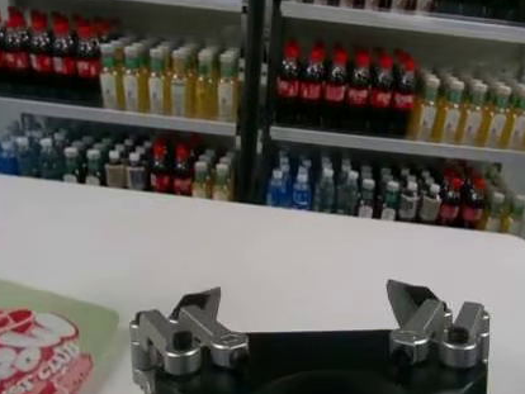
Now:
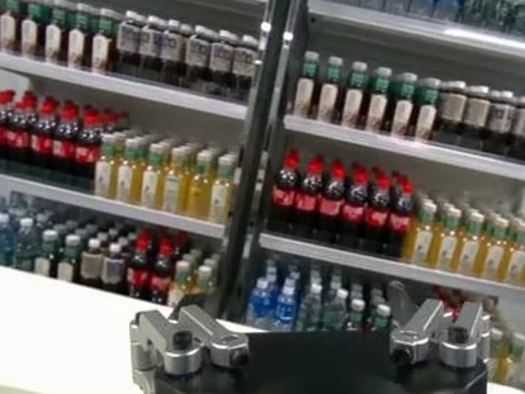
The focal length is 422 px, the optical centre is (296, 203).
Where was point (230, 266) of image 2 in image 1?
[245, 162]
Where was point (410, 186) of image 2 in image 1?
[412, 63]
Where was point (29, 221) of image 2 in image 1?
[48, 141]
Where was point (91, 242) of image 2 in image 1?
[111, 154]
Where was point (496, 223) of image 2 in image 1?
[499, 91]
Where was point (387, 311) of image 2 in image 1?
[396, 187]
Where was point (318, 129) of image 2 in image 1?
[316, 13]
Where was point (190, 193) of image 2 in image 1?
[197, 95]
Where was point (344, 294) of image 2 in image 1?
[355, 175]
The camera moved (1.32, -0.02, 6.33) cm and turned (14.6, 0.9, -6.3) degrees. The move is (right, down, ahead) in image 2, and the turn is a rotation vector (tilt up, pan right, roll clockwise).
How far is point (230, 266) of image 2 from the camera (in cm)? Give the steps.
In image 1: (245, 162)
Lens distortion: small
With the camera's turn undone = (245, 162) rotated by (-14.6, -0.9, 6.3) degrees = (237, 264)
Parallax in x = 237 − 230 = 7 px, too small to triangulate
Estimated depth ≈ 120.3 cm
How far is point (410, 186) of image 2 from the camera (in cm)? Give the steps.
In image 1: (412, 63)
Lens distortion: small
With the camera's turn undone = (412, 63) rotated by (-14.6, -0.9, 6.3) degrees = (408, 188)
Parallax in x = 408 − 410 = -2 px, too small to triangulate
Estimated depth ≈ 124.9 cm
